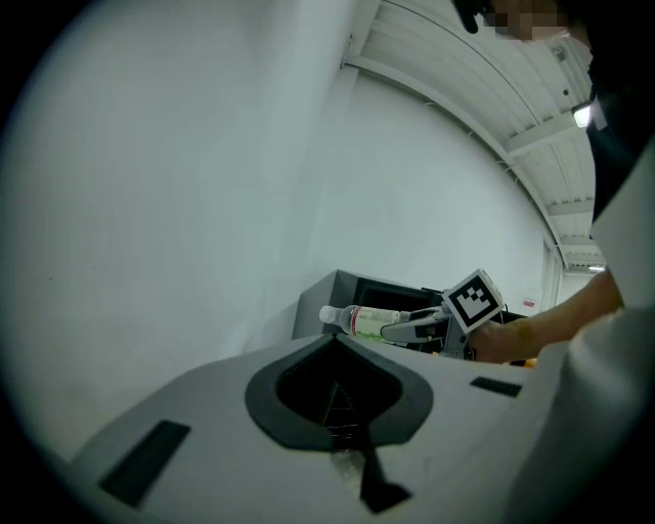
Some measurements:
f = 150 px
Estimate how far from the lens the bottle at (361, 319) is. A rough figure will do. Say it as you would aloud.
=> Thirty centimetres
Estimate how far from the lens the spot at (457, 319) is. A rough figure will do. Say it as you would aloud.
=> Seventeen centimetres
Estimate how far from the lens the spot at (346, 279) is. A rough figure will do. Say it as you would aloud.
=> Sixty-five centimetres
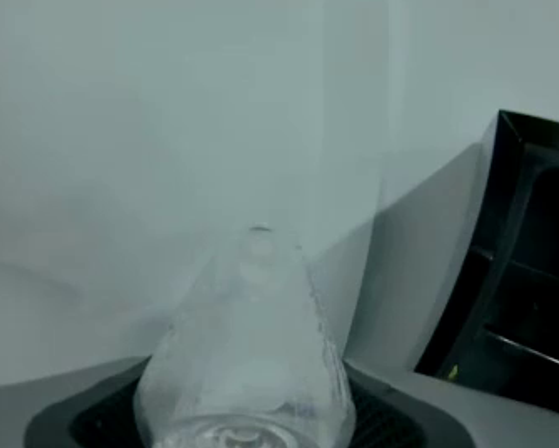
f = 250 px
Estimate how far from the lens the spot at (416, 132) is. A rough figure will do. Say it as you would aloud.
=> Forty-nine centimetres
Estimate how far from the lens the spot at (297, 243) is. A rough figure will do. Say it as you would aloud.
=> Sixty-two centimetres
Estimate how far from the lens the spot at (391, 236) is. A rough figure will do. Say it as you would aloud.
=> Fifty-eight centimetres
